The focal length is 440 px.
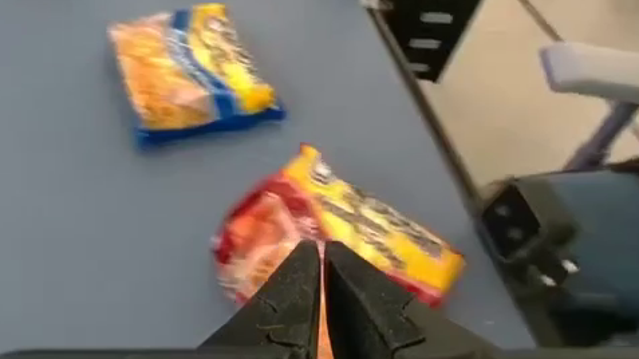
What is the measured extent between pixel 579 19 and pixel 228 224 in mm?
2353

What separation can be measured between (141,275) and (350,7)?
376 mm

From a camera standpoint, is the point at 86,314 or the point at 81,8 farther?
the point at 81,8

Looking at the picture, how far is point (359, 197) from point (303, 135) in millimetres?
103

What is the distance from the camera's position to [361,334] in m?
0.073

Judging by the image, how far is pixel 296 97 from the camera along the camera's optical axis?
14.87 inches

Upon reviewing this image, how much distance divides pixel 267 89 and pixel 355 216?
0.134 metres

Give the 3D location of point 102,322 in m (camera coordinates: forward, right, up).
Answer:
(0.224, -0.117, -0.077)

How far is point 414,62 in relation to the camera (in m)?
0.694

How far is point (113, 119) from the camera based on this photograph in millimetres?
317

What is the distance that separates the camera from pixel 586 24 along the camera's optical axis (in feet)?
6.799

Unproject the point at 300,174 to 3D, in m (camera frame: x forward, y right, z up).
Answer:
(0.269, -0.012, 0.003)

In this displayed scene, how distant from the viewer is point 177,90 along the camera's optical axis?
31.5cm

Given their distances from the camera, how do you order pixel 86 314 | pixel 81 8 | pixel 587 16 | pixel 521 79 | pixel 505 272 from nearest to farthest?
1. pixel 86 314
2. pixel 505 272
3. pixel 81 8
4. pixel 521 79
5. pixel 587 16

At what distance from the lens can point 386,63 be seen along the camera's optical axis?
0.437 meters

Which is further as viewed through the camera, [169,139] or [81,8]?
[81,8]

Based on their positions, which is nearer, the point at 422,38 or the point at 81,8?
the point at 81,8

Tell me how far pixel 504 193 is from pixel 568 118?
1467 mm

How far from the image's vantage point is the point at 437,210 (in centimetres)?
32.9

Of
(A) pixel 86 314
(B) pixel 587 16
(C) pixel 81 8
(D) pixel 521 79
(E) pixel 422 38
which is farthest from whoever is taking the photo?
(B) pixel 587 16

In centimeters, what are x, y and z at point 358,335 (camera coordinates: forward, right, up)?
(7.5, 0.6, -2.7)

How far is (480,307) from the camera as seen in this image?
285mm

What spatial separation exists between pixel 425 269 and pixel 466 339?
19.7cm
